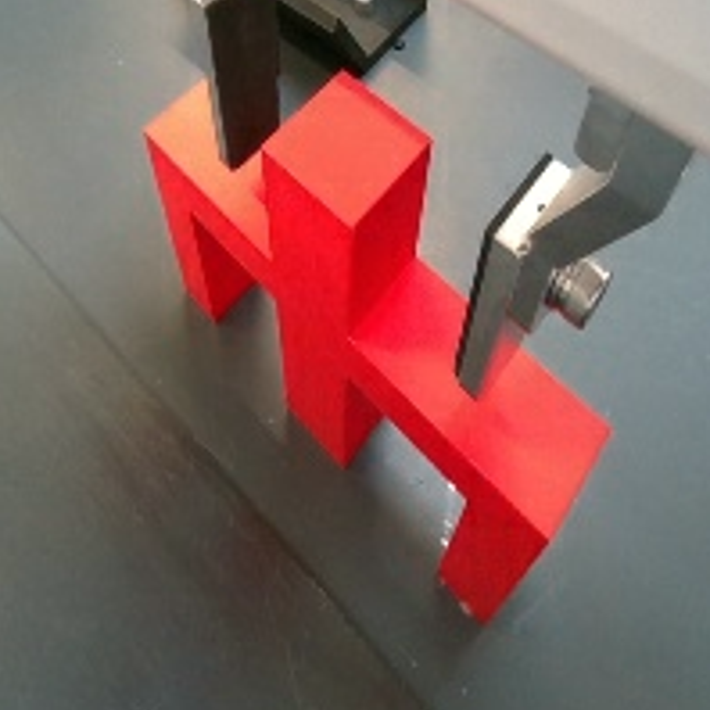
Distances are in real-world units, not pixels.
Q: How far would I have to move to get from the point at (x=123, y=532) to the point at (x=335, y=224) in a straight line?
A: ~89 millimetres
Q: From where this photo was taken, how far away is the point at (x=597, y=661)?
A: ~188 millimetres
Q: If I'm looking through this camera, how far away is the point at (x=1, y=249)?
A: ~224 millimetres
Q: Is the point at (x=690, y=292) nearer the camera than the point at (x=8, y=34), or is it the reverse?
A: the point at (x=690, y=292)
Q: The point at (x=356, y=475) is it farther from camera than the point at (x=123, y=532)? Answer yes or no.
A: yes
